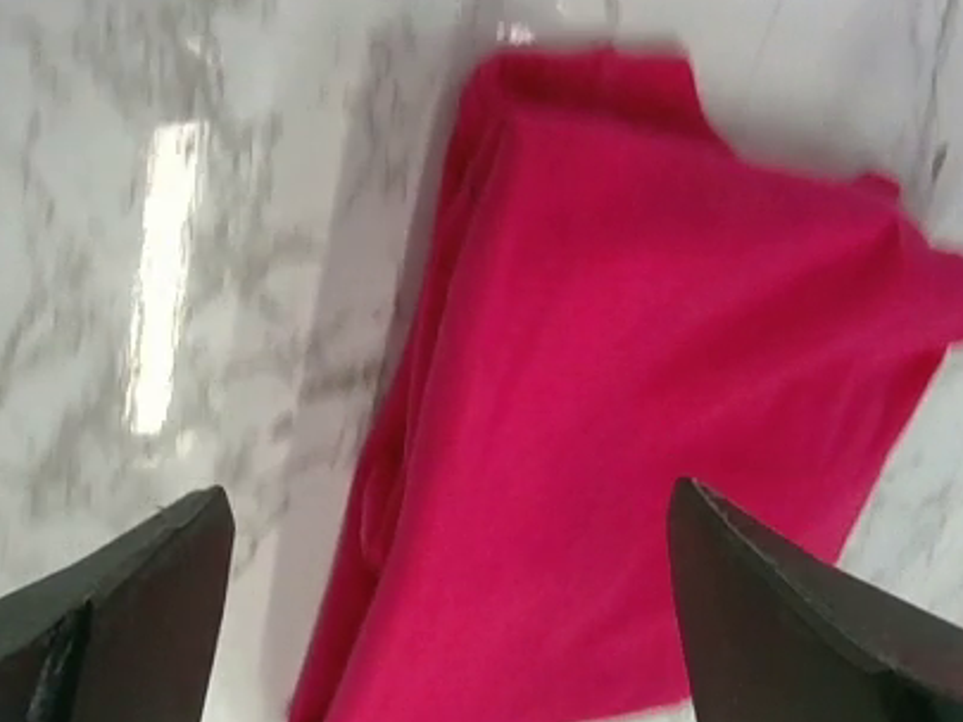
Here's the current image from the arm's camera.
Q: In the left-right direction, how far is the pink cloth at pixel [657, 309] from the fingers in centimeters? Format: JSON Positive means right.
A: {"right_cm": 5.4}
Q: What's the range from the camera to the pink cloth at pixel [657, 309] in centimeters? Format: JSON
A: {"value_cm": 24.2}
